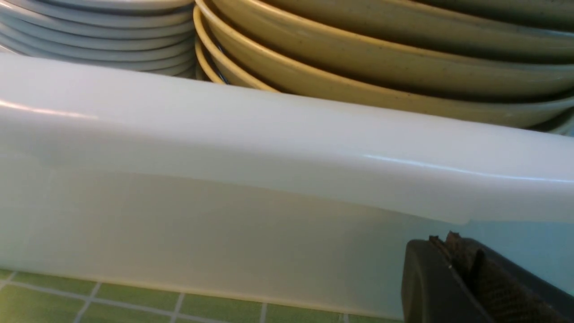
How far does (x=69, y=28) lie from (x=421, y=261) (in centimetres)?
19.5

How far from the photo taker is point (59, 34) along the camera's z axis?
20.2 centimetres

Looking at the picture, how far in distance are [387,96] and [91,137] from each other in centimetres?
11.2

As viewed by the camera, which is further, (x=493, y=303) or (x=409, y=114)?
(x=409, y=114)

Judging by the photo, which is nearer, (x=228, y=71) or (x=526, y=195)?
(x=526, y=195)

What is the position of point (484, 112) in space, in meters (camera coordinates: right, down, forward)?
(0.082, -0.023, 0.171)

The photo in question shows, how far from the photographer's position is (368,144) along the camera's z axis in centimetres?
12.2

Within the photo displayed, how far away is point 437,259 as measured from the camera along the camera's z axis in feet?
0.327

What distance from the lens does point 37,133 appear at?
0.118 meters

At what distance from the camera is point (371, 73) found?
0.553 ft

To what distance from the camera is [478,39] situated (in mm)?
156

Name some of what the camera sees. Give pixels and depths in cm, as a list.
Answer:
- bowls (381, 58): 16.2 cm
- white box wall (224, 179): 12.4 cm

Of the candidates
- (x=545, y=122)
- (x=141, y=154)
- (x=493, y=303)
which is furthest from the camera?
(x=545, y=122)

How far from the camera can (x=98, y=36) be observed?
0.672 feet

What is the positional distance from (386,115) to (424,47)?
0.045m

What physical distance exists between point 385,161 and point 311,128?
0.080ft

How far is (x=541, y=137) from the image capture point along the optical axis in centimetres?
13.8

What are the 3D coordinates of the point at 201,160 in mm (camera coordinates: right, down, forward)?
(-26, -2, 120)
